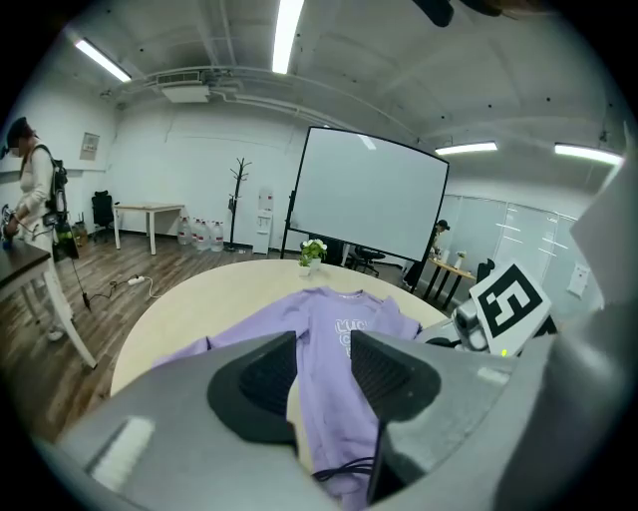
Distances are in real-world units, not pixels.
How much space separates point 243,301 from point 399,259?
4608 millimetres

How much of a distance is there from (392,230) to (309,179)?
0.775 metres

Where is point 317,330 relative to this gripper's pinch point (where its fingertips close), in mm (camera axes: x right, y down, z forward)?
(-16, 112, 212)

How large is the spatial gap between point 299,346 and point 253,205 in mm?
2936

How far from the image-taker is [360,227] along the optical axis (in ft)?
3.816

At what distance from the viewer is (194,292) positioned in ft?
1.138

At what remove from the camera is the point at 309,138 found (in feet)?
3.361

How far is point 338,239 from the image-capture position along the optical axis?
3.992 ft

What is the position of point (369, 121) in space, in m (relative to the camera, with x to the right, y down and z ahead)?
(1.082, -3.080, 2.609)

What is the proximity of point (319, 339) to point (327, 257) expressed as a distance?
1523 millimetres

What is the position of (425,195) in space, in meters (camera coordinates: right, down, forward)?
(0.824, -0.500, 1.005)

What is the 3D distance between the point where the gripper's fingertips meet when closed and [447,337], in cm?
14.9

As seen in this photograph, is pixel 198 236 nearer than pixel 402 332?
No

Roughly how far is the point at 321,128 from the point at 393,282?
2.961 meters

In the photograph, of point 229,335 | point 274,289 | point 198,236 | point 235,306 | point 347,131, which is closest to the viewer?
point 229,335

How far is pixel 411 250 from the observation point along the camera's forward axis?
1141 mm

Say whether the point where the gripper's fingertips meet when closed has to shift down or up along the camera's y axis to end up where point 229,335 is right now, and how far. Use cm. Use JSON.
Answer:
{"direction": "down", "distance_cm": 9.9}

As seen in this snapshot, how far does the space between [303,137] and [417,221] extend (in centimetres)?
283.3

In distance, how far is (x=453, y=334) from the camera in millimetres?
132

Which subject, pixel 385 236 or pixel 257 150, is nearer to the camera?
pixel 385 236

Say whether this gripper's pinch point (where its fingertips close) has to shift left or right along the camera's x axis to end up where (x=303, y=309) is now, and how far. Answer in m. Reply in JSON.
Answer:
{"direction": "left", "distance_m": 0.055}

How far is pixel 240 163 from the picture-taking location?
2.283m

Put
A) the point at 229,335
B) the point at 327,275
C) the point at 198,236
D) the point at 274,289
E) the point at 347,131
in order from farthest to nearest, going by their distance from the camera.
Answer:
the point at 198,236, the point at 347,131, the point at 327,275, the point at 274,289, the point at 229,335

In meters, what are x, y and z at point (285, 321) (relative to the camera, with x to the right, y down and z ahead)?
(-0.081, 0.146, 0.324)

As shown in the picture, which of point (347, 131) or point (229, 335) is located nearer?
point (229, 335)

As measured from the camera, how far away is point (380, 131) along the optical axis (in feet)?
9.110

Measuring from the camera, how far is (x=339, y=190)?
1.109 meters
